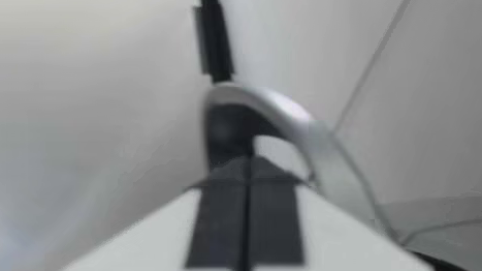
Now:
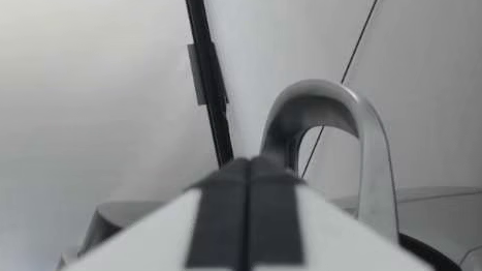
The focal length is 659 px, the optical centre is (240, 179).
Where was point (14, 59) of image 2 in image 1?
out of view
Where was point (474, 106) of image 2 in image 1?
out of view
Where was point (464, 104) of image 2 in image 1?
out of view
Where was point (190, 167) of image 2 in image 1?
[188, 141]
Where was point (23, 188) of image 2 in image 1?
[3, 155]
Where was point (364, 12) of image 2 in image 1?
out of view
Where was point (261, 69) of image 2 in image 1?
[276, 38]
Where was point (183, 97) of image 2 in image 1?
[184, 64]
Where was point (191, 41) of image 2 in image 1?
[197, 4]
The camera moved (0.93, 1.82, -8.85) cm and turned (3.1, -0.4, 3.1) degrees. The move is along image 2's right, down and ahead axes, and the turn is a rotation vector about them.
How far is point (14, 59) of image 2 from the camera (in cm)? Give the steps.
Same point in image 1: out of view, so can't triangulate
Estimated depth ≈ 90.5 cm
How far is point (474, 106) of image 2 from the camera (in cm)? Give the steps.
Same point in image 1: out of view, so can't triangulate
Estimated depth ≈ 45.2 cm
